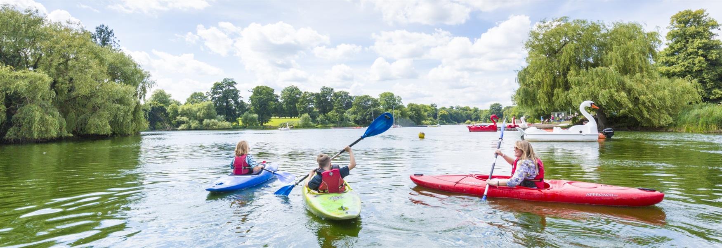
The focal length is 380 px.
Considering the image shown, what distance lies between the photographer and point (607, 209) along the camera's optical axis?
6.25 metres

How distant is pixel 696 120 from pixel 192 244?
111 ft

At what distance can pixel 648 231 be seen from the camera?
16.7 ft

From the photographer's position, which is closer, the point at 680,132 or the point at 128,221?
the point at 128,221

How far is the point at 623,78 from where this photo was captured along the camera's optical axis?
2720 centimetres

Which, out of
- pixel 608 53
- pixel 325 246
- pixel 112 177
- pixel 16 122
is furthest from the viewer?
pixel 608 53

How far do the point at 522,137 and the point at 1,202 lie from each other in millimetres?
23307

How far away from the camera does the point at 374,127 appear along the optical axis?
878cm

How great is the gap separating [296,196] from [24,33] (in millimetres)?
29626

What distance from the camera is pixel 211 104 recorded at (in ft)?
262

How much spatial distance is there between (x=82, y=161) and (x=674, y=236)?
1719cm

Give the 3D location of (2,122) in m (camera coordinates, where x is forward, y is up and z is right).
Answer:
(24.08, 0.12, -22.66)

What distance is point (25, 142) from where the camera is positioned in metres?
25.5

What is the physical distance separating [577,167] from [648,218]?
6081 millimetres

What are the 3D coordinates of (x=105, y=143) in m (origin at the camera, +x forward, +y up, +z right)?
(25.14, -1.29, -16.88)

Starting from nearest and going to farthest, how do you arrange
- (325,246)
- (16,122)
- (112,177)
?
(325,246) → (112,177) → (16,122)

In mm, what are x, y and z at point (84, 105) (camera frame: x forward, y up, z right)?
(28594, 1379, -20744)

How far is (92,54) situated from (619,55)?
40.6 m

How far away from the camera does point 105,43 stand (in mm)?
47906

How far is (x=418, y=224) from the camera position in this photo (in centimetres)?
562

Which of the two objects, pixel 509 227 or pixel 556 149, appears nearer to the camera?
pixel 509 227

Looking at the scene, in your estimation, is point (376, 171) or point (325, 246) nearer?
point (325, 246)

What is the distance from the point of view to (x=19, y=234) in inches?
205
